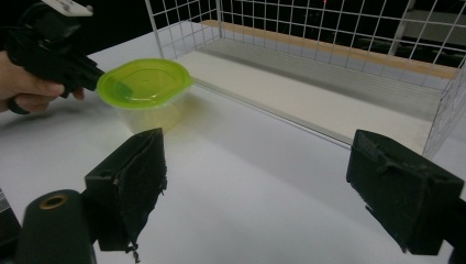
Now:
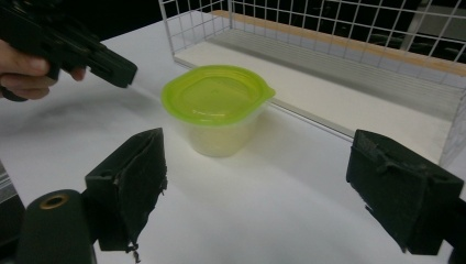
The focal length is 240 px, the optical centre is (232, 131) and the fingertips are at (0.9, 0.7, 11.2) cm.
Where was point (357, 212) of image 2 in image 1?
[349, 212]
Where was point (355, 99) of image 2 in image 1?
[340, 103]
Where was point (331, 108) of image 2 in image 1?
[317, 112]
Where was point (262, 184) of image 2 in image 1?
[252, 185]
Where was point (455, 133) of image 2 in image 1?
[434, 133]
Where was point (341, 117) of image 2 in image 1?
[326, 120]
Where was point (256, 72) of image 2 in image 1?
[244, 78]
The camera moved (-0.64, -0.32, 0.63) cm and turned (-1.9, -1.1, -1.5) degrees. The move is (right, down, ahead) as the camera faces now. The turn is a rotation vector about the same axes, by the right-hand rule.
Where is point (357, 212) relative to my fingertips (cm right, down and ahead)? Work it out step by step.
In image 1: (349, 212)
Lens distortion: small
Corrected for the turn = (349, 212) rotated by (1.9, 1.1, 1.5) degrees = (351, 207)
Shift in x = 351 - 357 = -6 px, too small to triangulate
Estimated depth ≈ 20.2 cm
Right of the camera = (x - centre x) * depth / focal length = (357 - 232) * 20.2 / 240 = 10.5 cm
Down from the camera = (y - centre y) * depth / focal length = (212 - 131) * 20.2 / 240 = 6.8 cm
Offset = (right, down, depth) - fingertips = (10.5, 6.8, 20.2) - (0.9, 0.7, 11.2) = (9.6, 6.1, 9.0) cm
Would the fingertips close on that exact spot? no
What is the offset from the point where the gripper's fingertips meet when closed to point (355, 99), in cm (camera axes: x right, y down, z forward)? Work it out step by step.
In image 1: (340, 103)
Lens distortion: small
Corrected for the turn = (340, 103) rotated by (1.9, 1.1, 1.5) degrees = (347, 98)
Shift in x = 347 - 355 = -8 px, too small to triangulate
Estimated depth ≈ 29.6 cm
Right of the camera = (x - centre x) * depth / focal length = (355 - 232) * 29.6 / 240 = 15.2 cm
Down from the camera = (y - centre y) * depth / focal length = (99 - 131) * 29.6 / 240 = -3.9 cm
Offset = (right, down, depth) - fingertips = (15.2, -3.9, 29.6) - (0.9, 0.7, 11.2) = (14.3, -4.6, 18.4) cm
Would the fingertips close on that exact spot? no
